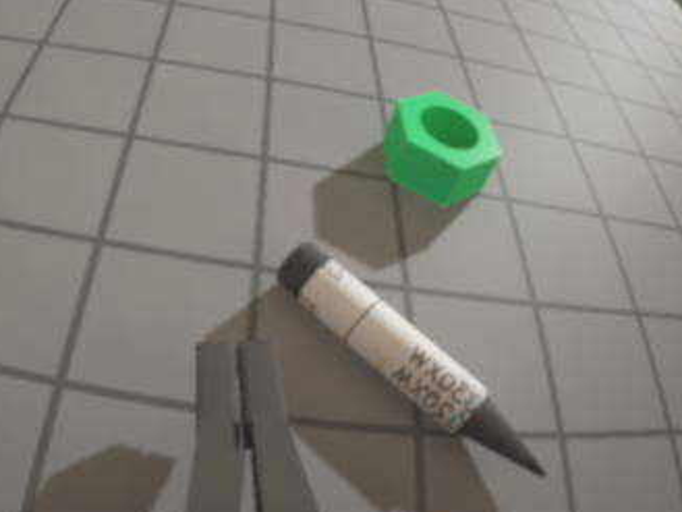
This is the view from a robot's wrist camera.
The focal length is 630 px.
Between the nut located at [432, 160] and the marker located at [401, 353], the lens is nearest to the marker.
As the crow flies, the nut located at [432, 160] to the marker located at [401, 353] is 79 mm.
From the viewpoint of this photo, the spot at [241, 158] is 219 mm away.
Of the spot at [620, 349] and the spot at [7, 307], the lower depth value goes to the spot at [7, 307].
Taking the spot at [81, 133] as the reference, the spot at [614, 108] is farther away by 116 mm.
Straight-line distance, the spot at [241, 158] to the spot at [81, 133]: 58 mm.
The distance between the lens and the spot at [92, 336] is 161 mm.
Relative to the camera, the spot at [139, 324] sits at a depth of 168 mm.
